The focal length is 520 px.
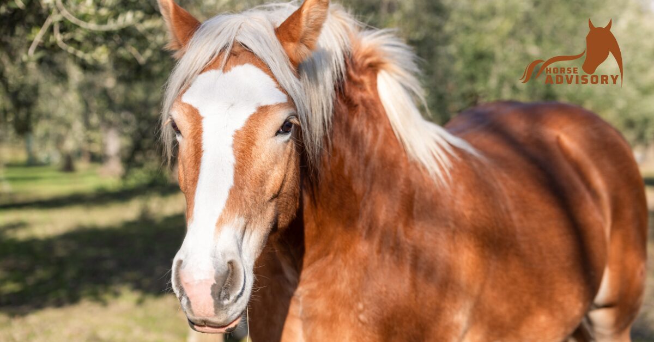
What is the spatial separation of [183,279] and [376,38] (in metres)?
1.56

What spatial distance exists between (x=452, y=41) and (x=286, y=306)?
842 cm

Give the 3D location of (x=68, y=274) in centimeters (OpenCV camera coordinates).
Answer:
(-465, 187, 936)

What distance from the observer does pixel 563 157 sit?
3.48 metres

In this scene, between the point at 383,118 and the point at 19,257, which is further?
the point at 19,257

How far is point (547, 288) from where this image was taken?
2910 mm

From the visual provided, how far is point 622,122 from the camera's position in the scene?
19.4 m

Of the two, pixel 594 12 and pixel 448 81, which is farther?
pixel 594 12

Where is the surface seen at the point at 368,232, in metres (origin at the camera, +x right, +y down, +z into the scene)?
(0.18, 0.28, 2.32)

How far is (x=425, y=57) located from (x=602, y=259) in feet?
18.4

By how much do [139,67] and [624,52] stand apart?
53.0ft

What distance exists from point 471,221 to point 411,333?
2.10 feet

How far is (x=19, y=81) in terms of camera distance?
805 cm

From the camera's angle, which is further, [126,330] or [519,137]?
[126,330]

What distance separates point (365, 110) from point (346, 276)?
77 cm

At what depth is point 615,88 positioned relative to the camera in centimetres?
1583

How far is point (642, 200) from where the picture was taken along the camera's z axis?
3711mm

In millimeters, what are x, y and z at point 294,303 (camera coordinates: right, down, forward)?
(-145, 593, 2326)

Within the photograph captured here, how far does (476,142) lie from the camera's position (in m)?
3.40

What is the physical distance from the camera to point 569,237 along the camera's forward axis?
3092 millimetres

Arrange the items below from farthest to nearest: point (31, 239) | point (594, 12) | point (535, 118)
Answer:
point (594, 12) → point (31, 239) → point (535, 118)

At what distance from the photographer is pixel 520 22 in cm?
1212

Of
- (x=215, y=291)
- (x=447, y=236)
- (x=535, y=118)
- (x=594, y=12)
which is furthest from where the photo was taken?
(x=594, y=12)
